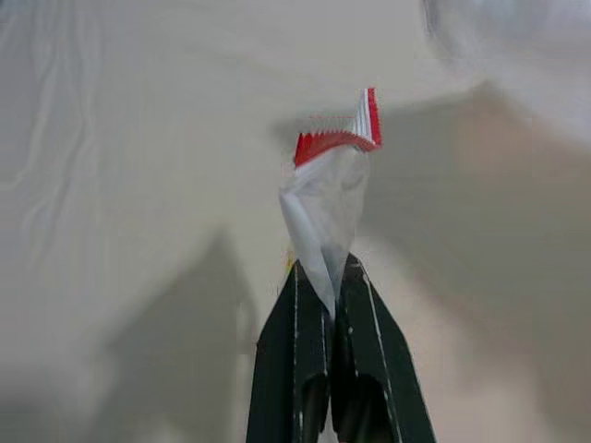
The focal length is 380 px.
<question>Estimate the camera's range to the point at (77, 272).</question>
<answer>251 millimeters</answer>
<question>Where along the depth axis is the point at (394, 393), counting from the camera?</question>
<answer>61 millimeters</answer>
<question>How far away does the point at (65, 145) sit from the point where this was shot?</question>
<answer>329 millimeters</answer>
<question>Not the pixel distance, the real one: how far is the point at (65, 145) from the point at (77, 272)?</question>
<answer>140 millimeters</answer>
<question>Which is closest to the camera between the point at (374, 362) and the point at (244, 59)?</question>
<answer>the point at (374, 362)</answer>
<question>How far away from the viewer does the point at (216, 219) sit?</question>
<answer>279 millimeters</answer>
<question>Compute the depth of the point at (95, 341) in camera coordinates.</question>
<answer>221 millimeters</answer>
